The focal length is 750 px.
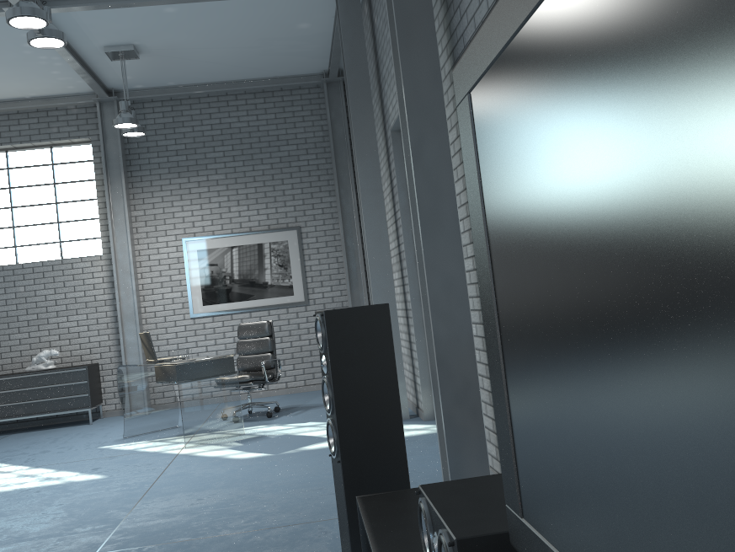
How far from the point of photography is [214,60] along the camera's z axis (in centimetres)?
855

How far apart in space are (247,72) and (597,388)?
892 cm

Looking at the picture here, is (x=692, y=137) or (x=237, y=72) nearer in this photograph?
(x=692, y=137)

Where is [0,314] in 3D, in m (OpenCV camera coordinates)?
(-4.52, 0.48, 9.21)

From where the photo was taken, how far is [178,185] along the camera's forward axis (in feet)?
31.1

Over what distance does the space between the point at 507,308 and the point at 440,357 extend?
272 centimetres

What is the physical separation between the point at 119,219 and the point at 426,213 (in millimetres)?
6405

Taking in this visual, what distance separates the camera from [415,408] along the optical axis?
6715mm

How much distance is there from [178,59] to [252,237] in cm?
235

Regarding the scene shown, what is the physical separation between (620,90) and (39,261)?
9830mm

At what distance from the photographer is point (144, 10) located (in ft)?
22.9

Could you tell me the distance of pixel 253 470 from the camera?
513cm

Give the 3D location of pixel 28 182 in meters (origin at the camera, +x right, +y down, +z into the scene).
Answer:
(-4.32, -1.19, 9.50)

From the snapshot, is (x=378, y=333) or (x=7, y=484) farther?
(x=7, y=484)

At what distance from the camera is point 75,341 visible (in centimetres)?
928

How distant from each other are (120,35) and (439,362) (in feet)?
18.2

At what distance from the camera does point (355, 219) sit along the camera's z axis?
9441mm

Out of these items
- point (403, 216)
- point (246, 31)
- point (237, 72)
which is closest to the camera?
point (403, 216)

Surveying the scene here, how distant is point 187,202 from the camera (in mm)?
9480

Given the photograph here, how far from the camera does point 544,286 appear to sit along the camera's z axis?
86 cm

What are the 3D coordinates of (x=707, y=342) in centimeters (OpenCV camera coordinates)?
(24, 5, 53)

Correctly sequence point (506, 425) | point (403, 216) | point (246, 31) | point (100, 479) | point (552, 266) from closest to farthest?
point (552, 266) < point (506, 425) < point (100, 479) < point (403, 216) < point (246, 31)

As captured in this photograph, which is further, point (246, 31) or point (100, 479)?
point (246, 31)
